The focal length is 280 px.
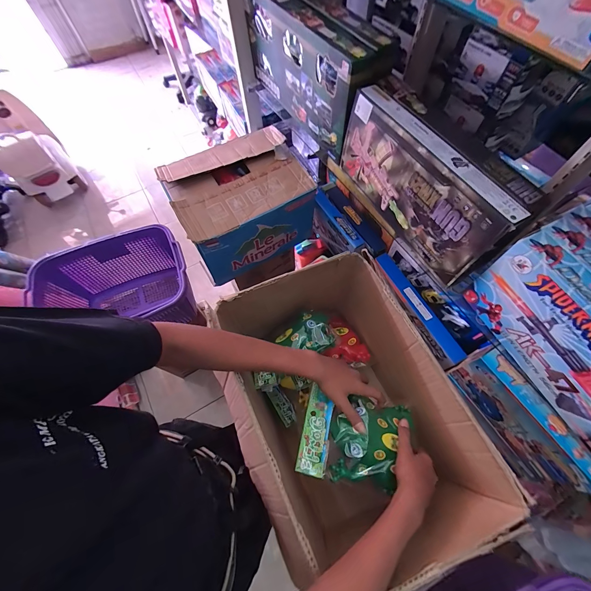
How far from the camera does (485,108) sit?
2.256ft

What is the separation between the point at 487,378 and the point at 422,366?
0.723 feet

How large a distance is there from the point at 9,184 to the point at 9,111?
43.8cm

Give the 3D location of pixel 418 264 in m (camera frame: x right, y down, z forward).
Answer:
(0.339, -0.085, 0.769)

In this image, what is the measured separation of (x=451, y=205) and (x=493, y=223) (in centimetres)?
8.2

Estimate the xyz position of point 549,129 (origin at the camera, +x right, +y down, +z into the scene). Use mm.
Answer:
(651, -426, 716)

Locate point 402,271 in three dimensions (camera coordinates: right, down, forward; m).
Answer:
(0.321, -0.072, 0.842)

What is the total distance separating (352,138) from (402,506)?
0.74 metres

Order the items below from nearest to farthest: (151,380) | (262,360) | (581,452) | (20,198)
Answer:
1. (262,360)
2. (581,452)
3. (151,380)
4. (20,198)

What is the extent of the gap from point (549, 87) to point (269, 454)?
970 mm

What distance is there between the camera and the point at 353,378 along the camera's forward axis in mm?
501

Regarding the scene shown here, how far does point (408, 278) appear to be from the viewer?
0.83 metres

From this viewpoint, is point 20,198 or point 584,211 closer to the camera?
point 584,211

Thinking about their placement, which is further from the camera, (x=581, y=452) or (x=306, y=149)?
(x=306, y=149)

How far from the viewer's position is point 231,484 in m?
0.45

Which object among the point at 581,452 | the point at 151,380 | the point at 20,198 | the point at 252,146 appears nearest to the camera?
the point at 581,452

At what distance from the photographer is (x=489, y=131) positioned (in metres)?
0.70

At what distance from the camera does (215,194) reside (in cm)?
77.5

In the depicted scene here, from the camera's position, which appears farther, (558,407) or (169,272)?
(169,272)

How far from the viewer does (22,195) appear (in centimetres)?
182.7

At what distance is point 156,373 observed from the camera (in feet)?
4.34

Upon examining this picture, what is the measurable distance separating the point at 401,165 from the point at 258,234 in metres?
0.41

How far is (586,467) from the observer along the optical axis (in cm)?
49.0
